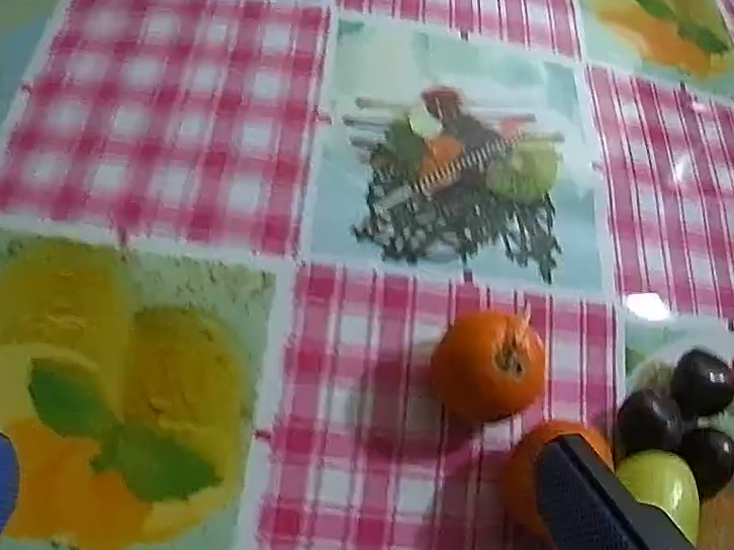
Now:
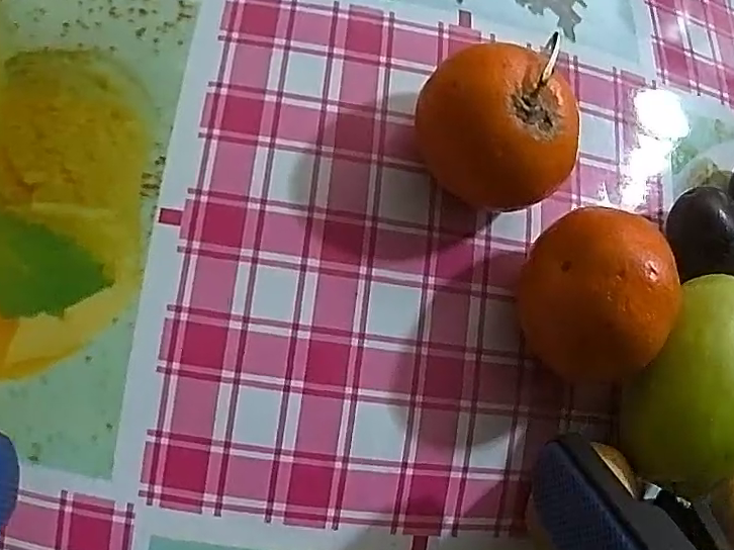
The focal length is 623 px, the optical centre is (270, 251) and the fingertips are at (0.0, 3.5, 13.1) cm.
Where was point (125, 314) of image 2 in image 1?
[232, 502]
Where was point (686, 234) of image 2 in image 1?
[627, 426]
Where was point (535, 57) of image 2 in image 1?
[513, 320]
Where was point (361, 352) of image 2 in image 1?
[393, 523]
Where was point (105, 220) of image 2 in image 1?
[214, 434]
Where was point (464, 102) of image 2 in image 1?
[462, 360]
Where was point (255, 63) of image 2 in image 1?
[318, 320]
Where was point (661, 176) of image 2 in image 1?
[616, 379]
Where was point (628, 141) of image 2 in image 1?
[590, 357]
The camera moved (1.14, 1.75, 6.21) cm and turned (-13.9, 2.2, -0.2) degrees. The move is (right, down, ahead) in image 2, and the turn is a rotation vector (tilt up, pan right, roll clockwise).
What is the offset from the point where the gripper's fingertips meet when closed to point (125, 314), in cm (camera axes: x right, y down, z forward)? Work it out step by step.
Same point in image 1: (232, 502)
Lens distortion: significant, but it mostly cancels in the depth
Corrected for the turn = (232, 502) rotated by (13.9, -2.2, 0.2) degrees = (210, 339)
Shift in x = 210 - 125 = 85 px
Pixels from centre = 210 - 270 = -60 px
Depth = (focal length * move right - pixels from centre * move ahead) / shift = (623 * 1.14 - (-60) * 6.21) / 85 = (710.22 - (-372.6)) / 85 = 1082.82 / 85 = 12.7 cm
Right of the camera = (x - centre x) * depth / focal length = (125 - 270) * 12.7 / 623 = -3.0 cm
Down from the camera = (y - centre y) * depth / focal length = (314 - 251) * 12.7 / 623 = 1.3 cm
Offset = (right, down, depth) - fingertips = (-3.0, 1.3, 12.7) - (0.0, 3.5, 13.1) = (-3.0, -2.2, -0.4) cm
Between the fingers? no
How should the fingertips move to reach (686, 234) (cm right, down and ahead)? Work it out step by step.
Same point in image 1: (627, 426)
Lens distortion: significant, but it mostly cancels in the depth
Corrected for the turn = (627, 426) rotated by (13.9, -2.2, 0.2) degrees = (583, 270)
Shift in x = 583 - 686 = -103 px
Pixels from centre = 583 - 270 = 313 px
Depth = (focal length * move right - pixels from centre * move ahead) / shift = (623 * 1.14 - 313 * 6.21) / (-103) = (710.22 - 1943.73) / (-103) = -1233.51 / (-103) = 12.0 cm
Right of the camera ~ 9.6 cm
Down from the camera ~ -0.4 cm
Offset = (right, down, depth) - fingertips = (9.6, -0.4, 12.0) - (0.0, 3.5, 13.1) = (9.6, -3.9, -1.1) cm
Between the fingers? no
